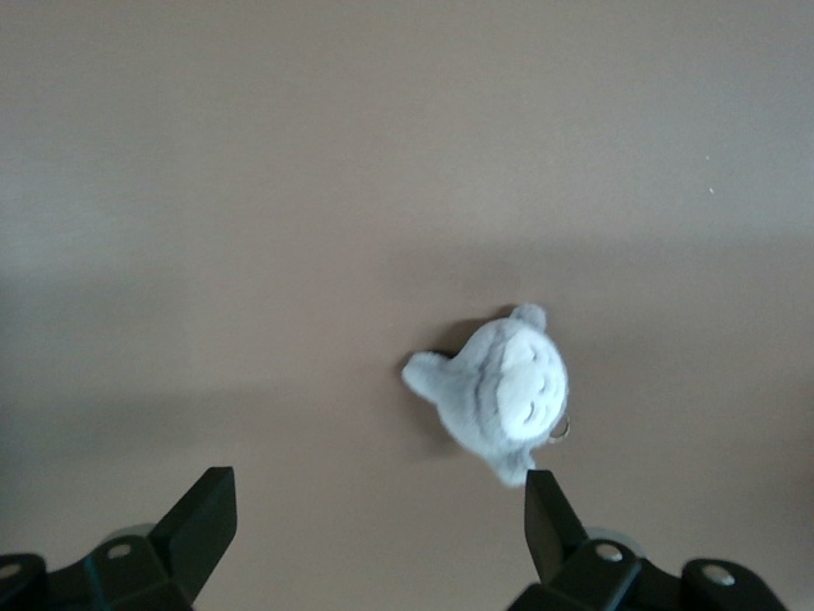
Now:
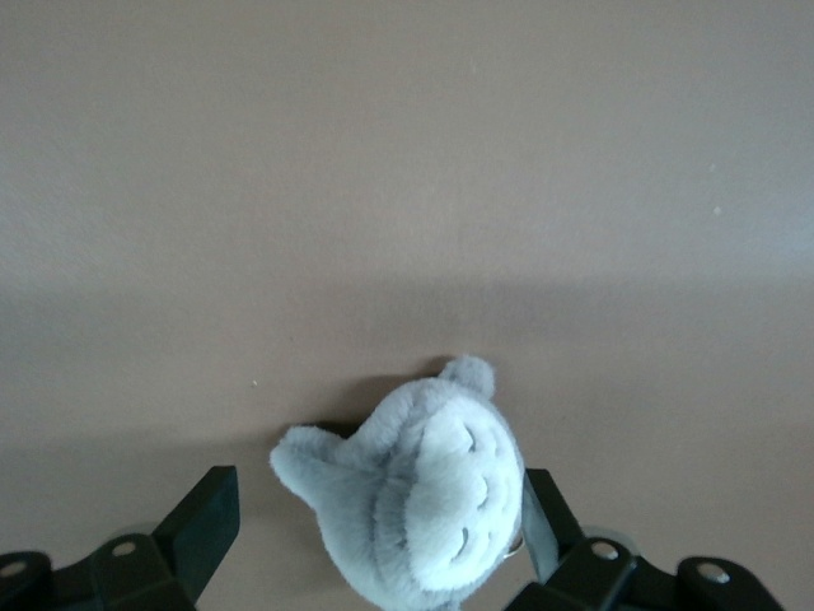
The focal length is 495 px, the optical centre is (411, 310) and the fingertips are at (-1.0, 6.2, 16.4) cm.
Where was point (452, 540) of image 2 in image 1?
[524, 409]
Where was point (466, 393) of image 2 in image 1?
[528, 327]
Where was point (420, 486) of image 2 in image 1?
[504, 380]
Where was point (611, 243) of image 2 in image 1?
[627, 220]
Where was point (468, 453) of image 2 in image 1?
[532, 361]
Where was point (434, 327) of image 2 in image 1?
[503, 284]
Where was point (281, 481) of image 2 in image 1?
[411, 387]
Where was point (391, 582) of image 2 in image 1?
[490, 433]
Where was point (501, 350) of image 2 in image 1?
[550, 299]
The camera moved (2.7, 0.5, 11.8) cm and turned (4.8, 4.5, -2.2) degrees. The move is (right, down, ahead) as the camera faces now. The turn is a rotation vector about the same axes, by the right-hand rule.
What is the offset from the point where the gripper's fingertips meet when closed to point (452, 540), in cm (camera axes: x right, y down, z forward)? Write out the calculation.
Same point in image 1: (524, 409)
Lens distortion: small
Corrected for the turn = (524, 409) rotated by (-4.8, -4.5, 2.2) degrees = (481, 455)
Shift in y = 455 - 540 = -85 px
Pixels from centre = 455 - 310 = 145 px
Depth = (focal length * move down - pixels from centre * move ahead) / shift = (495 * 0.5 - 145 * 11.8) / (-85) = (247.5 - 1711) / (-85) = -1463.5 / (-85) = 17.2 cm
Right of the camera = (x - centre x) * depth / focal length = (452 - 411) * 17.2 / 495 = 1.4 cm
Down from the camera = (y - centre y) * depth / focal length = (540 - 310) * 17.2 / 495 = 8.0 cm
From the fingertips = (right, down, depth) - fingertips = (1.4, 8.0, 17.2) - (-1.0, 6.2, 16.4) = (2.4, 1.8, 0.8) cm
Is that point where the fingertips would close? no
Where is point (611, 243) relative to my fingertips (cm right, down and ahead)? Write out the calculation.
Same point in image 1: (627, 220)
Lens distortion: small, but the parallax is too slight for a reliable depth
Depth: about 26.3 cm
Right of the camera = (x - centre x) * depth / focal length = (611 - 411) * 26.3 / 495 = 10.6 cm
Down from the camera = (y - centre y) * depth / focal length = (243 - 310) * 26.3 / 495 = -3.6 cm
From the fingertips = (right, down, depth) - fingertips = (10.6, -3.6, 26.3) - (-1.0, 6.2, 16.4) = (11.6, -9.8, 9.9) cm
Is that point where the fingertips would close? no
